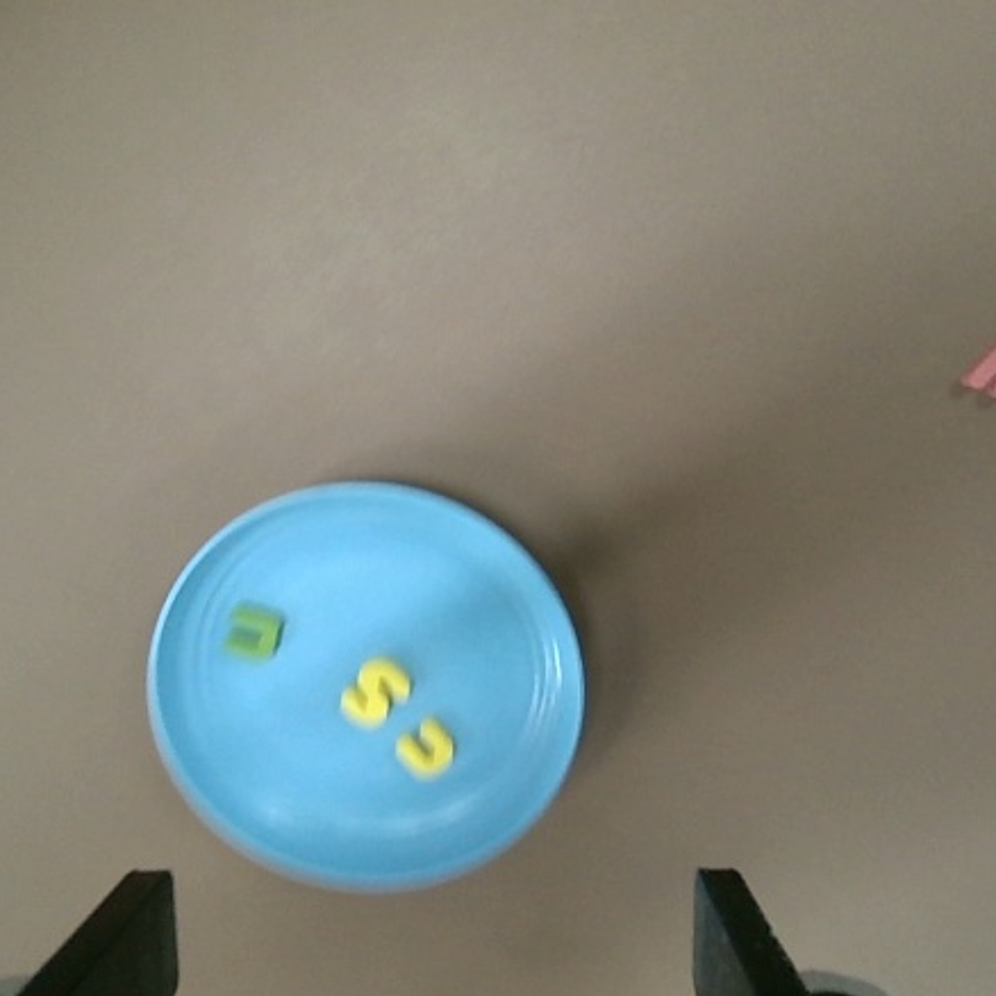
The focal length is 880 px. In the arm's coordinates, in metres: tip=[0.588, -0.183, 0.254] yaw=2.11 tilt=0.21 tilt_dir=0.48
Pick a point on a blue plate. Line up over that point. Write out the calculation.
Blue plate: pixel (367, 660)
Spot straight below the gripper: (475, 543)
Gap right in the image: about -0.052 m
Gap up in the image: about -0.060 m
Image right, in the arm's axes = (cos(yaw), sin(yaw)) = (cos(2.11), sin(2.11)) = (-0.513, 0.858)
Image up, in the arm's axes = (-sin(yaw), cos(yaw)) = (-0.858, -0.513)
Move = gap right * image right + gap up * image up = -0.052 * (-0.513, 0.858) + (-0.060) * (-0.858, -0.513) = (0.078, -0.014) m
Target = tip + move = (0.588, -0.183) + (0.078, -0.014) = (0.666, -0.197) m
Length of the move = sqrt(0.078^2 + (-0.014)^2) = 0.079 m
Lined up to begin with (within 0.02 m)? 0.079 >= 0.02, so no
